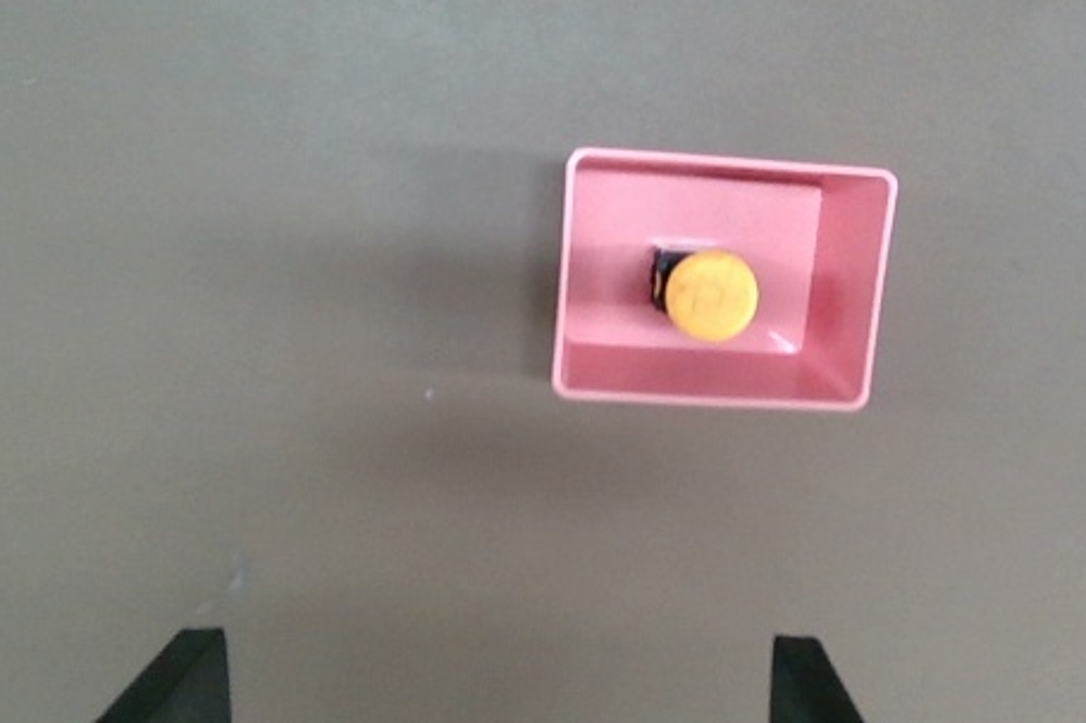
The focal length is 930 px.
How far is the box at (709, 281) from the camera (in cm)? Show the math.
Real size ≈ 15.4 cm
Edges: (563, 272), (882, 293)
Size in the image = √((882 − 563)² + (293 − 272)²) = 320 px
Distance = focal length × real size ÷ size in the image = 930 × 15.4 ÷ 320 = 44.8 cm
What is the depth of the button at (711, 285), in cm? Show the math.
Real size ≈ 3.9 cm
Edges: (711, 249), (711, 342)
Size in the image = 342 − 249 = 93 px
Distance = focal length × real size ÷ size in the image = 930 × 3.9 ÷ 93 = 39.0 cm
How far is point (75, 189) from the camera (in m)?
0.439
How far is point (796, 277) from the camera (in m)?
0.479
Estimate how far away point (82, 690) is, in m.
0.493
